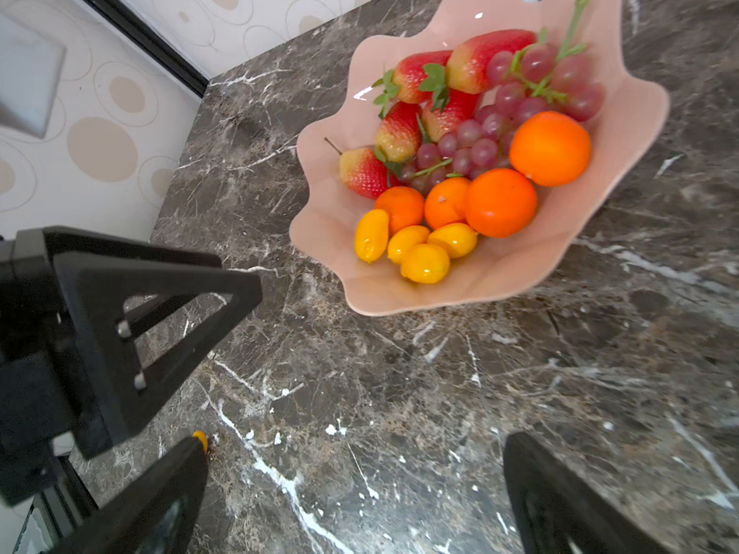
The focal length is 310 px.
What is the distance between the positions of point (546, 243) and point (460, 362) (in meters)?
0.099

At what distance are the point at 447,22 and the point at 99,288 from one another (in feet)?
0.980

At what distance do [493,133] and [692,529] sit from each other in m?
0.227

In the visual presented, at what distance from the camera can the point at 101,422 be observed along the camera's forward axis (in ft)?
0.349

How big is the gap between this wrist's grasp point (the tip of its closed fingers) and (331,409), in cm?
19.0

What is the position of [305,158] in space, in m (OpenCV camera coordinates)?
(-0.061, -0.105, 0.290)

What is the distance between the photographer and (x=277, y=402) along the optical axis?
0.306 meters

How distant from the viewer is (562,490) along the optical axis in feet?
0.238

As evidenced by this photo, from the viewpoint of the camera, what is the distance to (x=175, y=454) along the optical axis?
0.081 metres

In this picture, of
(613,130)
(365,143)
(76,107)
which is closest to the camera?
(613,130)

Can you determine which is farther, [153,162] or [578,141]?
[153,162]

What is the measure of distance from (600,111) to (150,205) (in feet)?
2.396

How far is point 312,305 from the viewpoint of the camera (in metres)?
0.318

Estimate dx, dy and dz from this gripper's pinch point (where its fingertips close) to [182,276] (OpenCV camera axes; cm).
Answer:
(-7.5, -5.0, 3.5)

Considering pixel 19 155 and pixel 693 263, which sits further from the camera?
pixel 19 155

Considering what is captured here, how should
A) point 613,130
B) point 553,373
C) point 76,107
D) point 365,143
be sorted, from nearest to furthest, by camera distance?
1. point 613,130
2. point 553,373
3. point 365,143
4. point 76,107

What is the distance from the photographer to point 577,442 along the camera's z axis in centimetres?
18.7

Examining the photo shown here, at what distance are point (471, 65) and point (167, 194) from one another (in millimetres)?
588

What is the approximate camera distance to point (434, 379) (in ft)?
0.776

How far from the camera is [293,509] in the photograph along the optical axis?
26.6cm

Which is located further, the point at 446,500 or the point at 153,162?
the point at 153,162

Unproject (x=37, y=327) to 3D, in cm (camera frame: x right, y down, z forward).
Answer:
(-11.1, 1.6, 9.9)

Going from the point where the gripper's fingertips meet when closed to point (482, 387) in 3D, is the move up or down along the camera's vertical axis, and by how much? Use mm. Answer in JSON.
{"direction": "down", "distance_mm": 22}

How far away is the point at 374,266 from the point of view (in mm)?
249

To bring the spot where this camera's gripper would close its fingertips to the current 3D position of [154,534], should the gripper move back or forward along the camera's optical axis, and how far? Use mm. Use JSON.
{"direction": "back", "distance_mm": 22}

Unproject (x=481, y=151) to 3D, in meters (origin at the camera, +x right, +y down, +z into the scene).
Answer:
(0.078, -0.083, 0.221)

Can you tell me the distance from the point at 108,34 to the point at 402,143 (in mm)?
647
